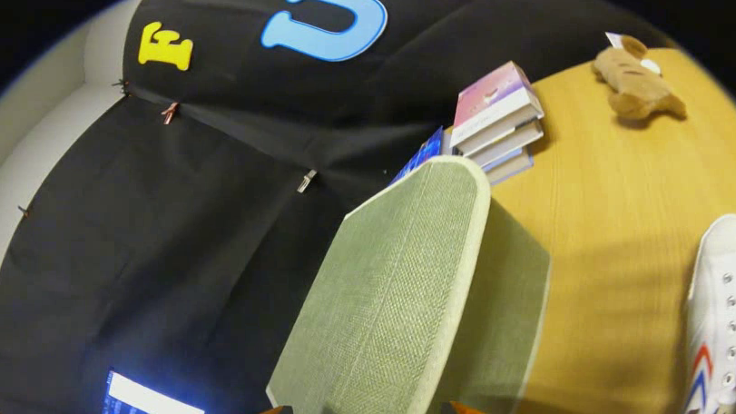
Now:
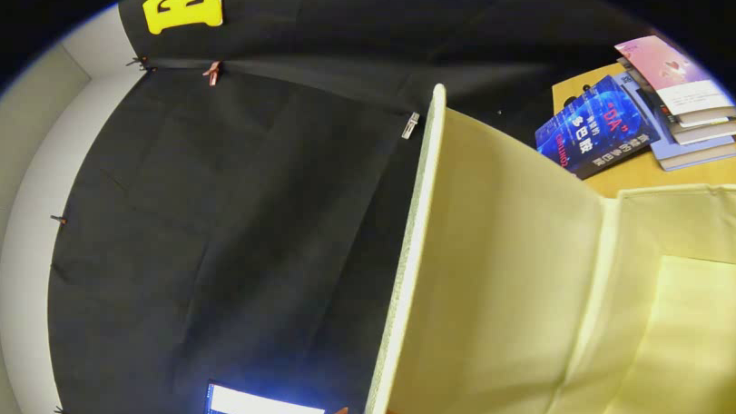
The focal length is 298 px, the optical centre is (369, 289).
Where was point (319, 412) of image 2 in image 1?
[199, 412]
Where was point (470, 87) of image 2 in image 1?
[361, 149]
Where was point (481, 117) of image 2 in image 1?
[369, 176]
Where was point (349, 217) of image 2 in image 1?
[241, 251]
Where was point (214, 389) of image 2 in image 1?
[113, 376]
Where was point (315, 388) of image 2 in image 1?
[197, 390]
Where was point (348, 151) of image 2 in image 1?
[252, 197]
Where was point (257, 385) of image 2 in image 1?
[151, 380]
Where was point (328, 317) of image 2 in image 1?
[212, 331]
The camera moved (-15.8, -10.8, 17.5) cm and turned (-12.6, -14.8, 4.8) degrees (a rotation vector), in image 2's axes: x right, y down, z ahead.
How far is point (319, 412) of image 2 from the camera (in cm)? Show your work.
Match in image 1: (199, 412)
Lens distortion: too large to triangulate
Depth: about 78.2 cm
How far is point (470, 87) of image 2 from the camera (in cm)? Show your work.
Match in image 1: (361, 149)
Lens distortion: too large to triangulate
Depth: about 65.4 cm
